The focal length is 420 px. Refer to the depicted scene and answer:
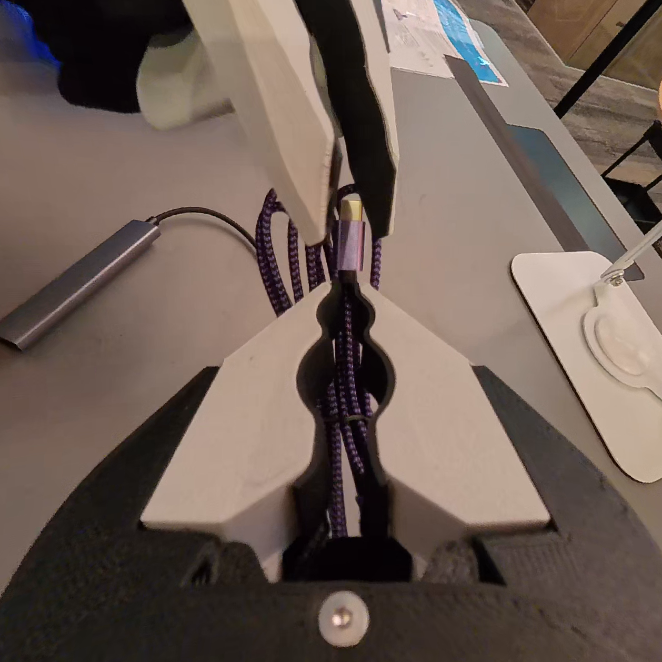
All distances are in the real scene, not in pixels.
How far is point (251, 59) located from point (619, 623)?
0.390 ft

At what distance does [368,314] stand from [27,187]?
267 mm

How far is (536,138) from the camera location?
56.4 cm

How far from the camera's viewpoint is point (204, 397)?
89mm

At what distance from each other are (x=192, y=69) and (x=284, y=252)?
0.204 metres

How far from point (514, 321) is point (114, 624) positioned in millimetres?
375

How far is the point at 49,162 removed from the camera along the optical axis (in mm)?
286

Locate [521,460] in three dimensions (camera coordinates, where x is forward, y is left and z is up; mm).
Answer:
(72, -33, -22)

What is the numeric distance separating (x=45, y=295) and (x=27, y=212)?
2.67 inches

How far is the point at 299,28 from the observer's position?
0.339ft

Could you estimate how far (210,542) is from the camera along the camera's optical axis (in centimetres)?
6.3

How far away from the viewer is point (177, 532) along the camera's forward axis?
0.213ft

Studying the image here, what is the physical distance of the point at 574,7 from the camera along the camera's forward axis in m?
2.698

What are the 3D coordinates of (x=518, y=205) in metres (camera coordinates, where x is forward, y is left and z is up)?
(0.466, -0.212, 0.142)

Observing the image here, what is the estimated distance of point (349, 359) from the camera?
0.139 m

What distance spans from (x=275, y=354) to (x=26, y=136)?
30.1cm

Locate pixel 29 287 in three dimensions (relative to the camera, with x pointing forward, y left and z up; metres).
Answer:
(0.244, 0.167, 0.025)

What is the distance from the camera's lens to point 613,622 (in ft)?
0.169
